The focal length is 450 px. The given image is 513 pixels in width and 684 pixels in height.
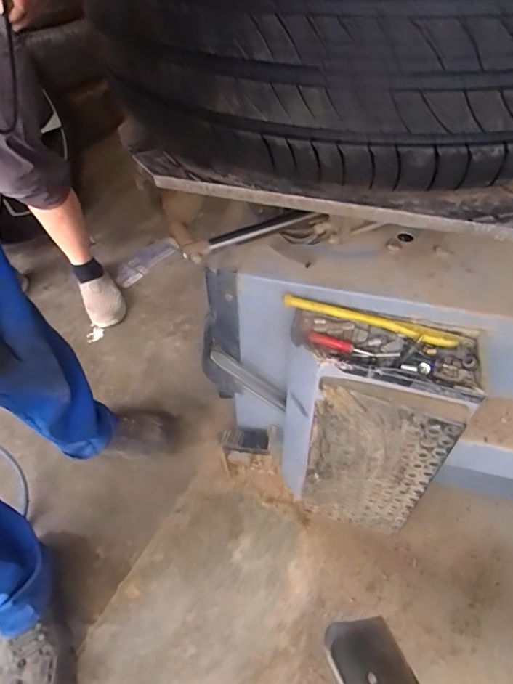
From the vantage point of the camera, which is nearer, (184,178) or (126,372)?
(184,178)

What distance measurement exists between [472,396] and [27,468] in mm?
893

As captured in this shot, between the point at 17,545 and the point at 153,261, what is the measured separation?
98.3 centimetres

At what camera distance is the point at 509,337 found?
595 mm

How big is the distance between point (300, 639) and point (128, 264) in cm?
112.4

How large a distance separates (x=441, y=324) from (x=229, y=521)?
0.564 metres

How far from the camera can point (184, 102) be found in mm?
367

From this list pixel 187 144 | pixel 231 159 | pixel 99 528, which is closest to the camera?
pixel 231 159

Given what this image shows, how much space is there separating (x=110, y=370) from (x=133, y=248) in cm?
51.7

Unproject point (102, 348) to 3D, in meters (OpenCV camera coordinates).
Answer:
(-0.411, 0.018, 1.205)

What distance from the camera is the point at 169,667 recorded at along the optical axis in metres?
0.742

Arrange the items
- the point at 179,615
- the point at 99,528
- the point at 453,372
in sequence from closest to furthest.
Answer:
the point at 453,372, the point at 179,615, the point at 99,528

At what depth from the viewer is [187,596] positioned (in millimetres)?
817

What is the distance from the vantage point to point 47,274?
142.0cm

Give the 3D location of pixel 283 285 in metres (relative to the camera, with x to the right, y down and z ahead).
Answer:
(0.039, -0.081, 0.638)

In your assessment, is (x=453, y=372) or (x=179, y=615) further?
(x=179, y=615)

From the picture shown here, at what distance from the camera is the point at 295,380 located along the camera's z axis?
68.6 centimetres

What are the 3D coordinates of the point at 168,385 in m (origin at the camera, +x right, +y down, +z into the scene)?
(-0.219, 0.109, 1.116)

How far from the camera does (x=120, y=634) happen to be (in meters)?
0.775

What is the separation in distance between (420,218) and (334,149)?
0.431 feet

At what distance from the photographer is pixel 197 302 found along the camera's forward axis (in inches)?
52.45

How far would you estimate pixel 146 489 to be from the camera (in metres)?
0.936

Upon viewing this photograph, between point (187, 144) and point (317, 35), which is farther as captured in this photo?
point (187, 144)
